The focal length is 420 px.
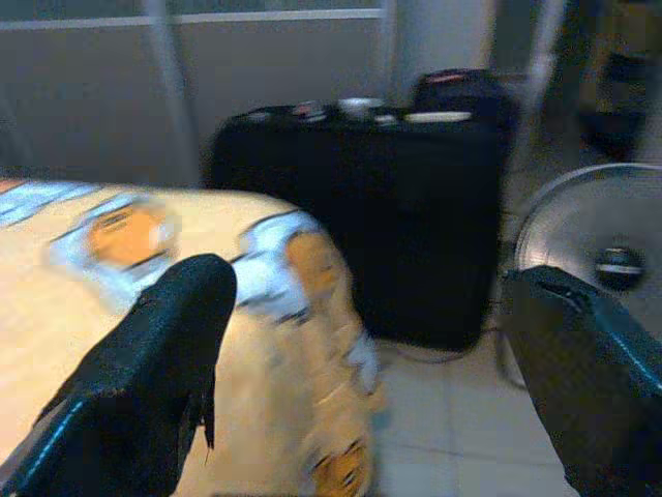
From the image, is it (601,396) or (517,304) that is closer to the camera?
(601,396)

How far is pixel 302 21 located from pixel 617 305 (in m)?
1.160

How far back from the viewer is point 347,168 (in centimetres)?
93.4

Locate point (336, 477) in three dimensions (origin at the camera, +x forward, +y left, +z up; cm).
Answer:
(56.0, -0.1, -30.4)

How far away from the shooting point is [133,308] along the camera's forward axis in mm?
74

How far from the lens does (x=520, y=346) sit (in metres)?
0.093

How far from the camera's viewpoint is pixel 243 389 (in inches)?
14.78

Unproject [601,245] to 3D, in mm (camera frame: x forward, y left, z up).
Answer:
(893, -563, 6)

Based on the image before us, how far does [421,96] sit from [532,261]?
49.1 centimetres

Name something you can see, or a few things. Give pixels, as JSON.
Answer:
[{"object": "dark bag", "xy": [459, 93]}]

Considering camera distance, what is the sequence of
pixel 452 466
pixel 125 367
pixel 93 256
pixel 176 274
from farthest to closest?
pixel 452 466
pixel 93 256
pixel 176 274
pixel 125 367

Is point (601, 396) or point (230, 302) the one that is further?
point (230, 302)

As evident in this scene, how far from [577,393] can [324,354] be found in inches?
18.07

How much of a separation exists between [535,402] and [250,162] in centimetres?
94.8

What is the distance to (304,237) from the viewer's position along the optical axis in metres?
0.578

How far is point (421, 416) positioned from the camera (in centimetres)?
98.1

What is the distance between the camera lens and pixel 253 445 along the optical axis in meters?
0.373

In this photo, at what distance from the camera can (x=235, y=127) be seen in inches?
37.74
